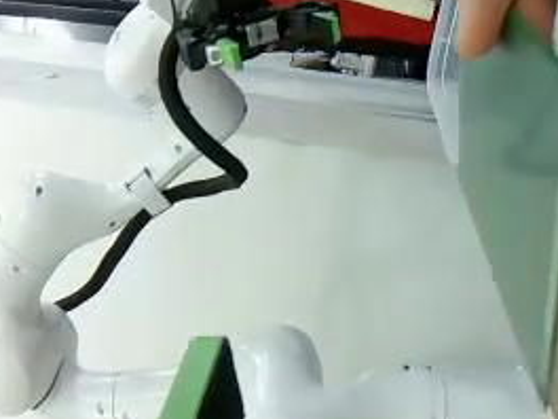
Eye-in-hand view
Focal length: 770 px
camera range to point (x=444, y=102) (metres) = 0.71
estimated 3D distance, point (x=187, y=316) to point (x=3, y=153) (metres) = 0.68
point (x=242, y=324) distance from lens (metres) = 2.17
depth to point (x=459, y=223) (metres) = 1.96
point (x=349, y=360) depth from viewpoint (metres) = 2.18
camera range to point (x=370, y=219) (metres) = 1.97
